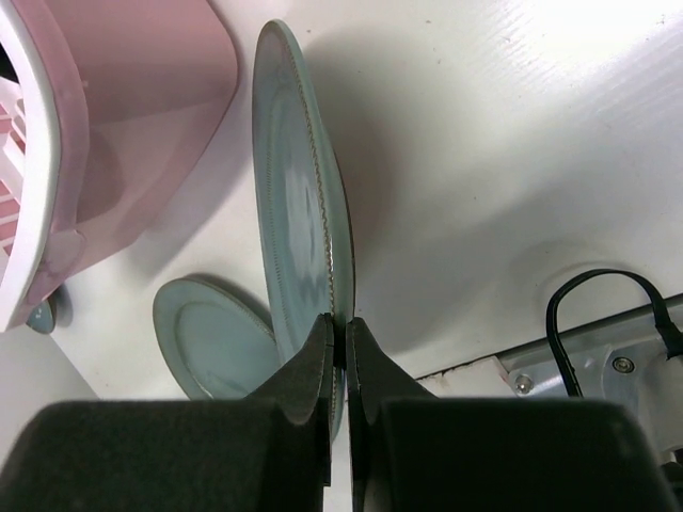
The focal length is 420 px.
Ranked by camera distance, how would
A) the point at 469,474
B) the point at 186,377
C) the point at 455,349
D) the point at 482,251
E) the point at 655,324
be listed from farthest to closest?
the point at 186,377
the point at 455,349
the point at 482,251
the point at 655,324
the point at 469,474

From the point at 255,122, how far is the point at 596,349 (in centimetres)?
24.5

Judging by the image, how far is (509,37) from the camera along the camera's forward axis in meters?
0.197

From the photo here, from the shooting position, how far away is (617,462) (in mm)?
31

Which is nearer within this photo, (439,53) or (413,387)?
(413,387)

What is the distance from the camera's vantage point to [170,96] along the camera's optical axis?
239 millimetres

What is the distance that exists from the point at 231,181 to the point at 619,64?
263mm

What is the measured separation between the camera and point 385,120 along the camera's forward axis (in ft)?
0.808

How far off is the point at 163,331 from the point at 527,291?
0.397m

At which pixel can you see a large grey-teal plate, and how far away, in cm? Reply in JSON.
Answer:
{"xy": [297, 202], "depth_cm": 25.3}

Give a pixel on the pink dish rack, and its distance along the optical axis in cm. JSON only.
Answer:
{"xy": [118, 108], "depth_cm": 20.6}

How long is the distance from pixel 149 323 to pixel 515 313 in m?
0.438

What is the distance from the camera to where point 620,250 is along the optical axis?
0.696 feet

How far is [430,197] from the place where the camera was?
25.3 centimetres

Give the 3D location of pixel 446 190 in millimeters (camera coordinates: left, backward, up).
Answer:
(-57, -246, 41)

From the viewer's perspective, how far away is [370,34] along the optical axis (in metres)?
0.229

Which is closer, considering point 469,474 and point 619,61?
point 469,474

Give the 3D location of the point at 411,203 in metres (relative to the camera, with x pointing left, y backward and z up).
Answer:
(-0.038, -0.261, 0.036)

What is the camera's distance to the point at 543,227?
22.7 centimetres
